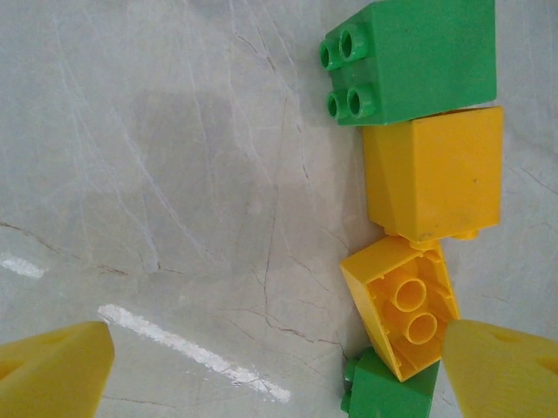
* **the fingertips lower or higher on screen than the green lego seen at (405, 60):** Lower
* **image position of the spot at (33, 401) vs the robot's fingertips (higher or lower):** Lower
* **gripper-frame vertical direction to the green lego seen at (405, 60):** Up
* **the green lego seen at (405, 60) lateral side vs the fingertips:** Right
